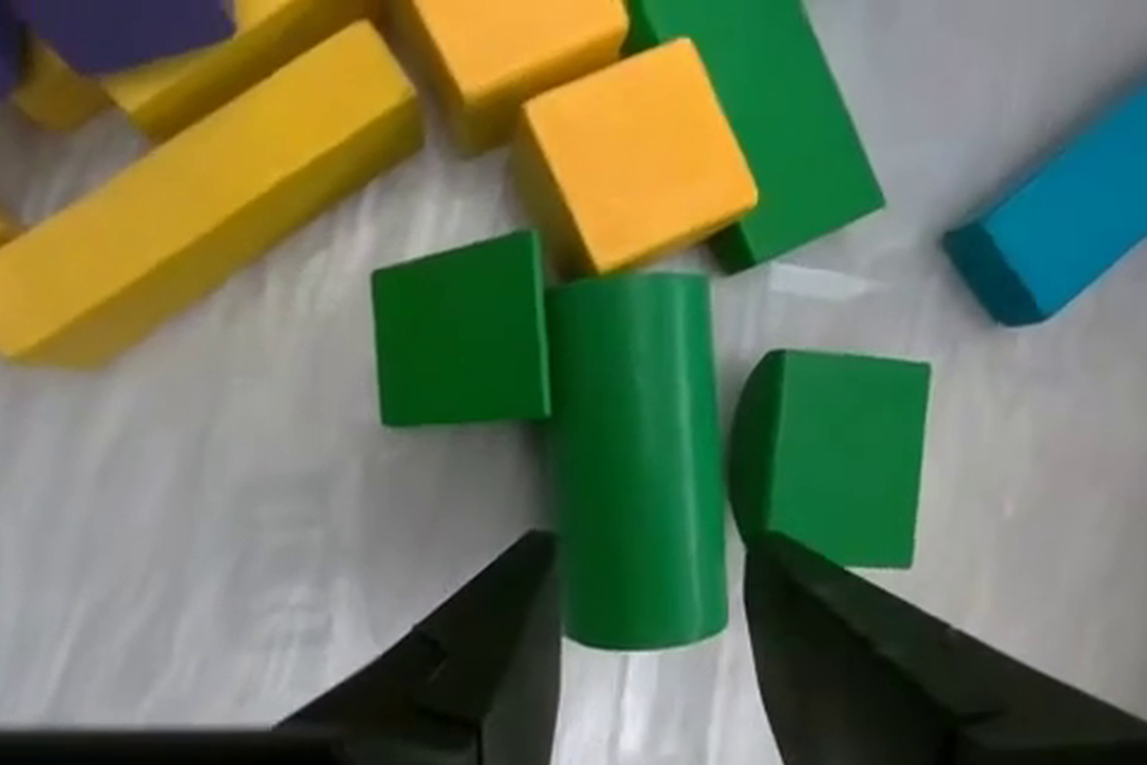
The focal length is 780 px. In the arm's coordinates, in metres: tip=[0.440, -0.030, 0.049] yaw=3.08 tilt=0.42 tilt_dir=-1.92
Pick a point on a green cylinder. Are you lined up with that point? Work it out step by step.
Green cylinder: pixel (636, 458)
Spot straight below the gripper: (627, 552)
Offset right in the picture ≈ 0.001 m
Offset up in the picture ≈ 0.015 m
Picture right, in the arm's axes = (cos(yaw), sin(yaw)) = (cos(3.08), sin(3.08)) = (-0.998, 0.062)
Picture up, in the arm's axes = (-sin(yaw), cos(yaw)) = (-0.062, -0.998)
Move = offset right × picture right + offset up × picture up = 0.001 × (-0.998, 0.062) + 0.015 × (-0.062, -0.998) = (-0.002, -0.015) m
Goal = tip + move = (0.440, -0.030) + (-0.002, -0.015) = (0.438, -0.045) m
Length of the move = √((-0.002)² + (-0.015)²) = 0.015 m
Lined up (within 0.02 m)? 0.015 < 0.02, so yes
